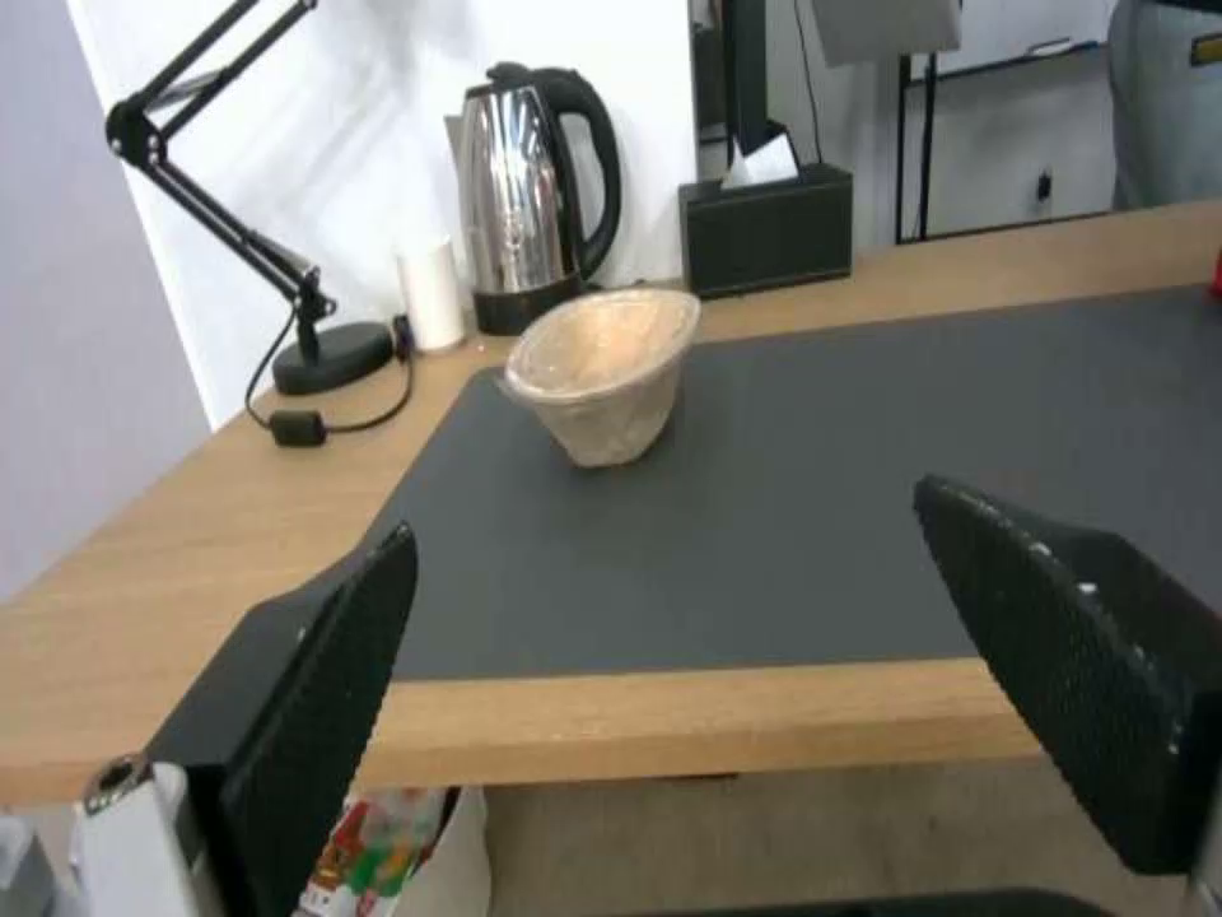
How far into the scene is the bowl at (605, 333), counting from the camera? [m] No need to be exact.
About 0.57 m.
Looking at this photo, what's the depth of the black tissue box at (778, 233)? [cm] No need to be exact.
About 76 cm.
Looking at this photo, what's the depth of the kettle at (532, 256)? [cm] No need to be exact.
About 76 cm.
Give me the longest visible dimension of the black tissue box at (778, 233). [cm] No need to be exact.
About 20 cm.
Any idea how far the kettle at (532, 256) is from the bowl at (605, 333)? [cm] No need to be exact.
About 23 cm.
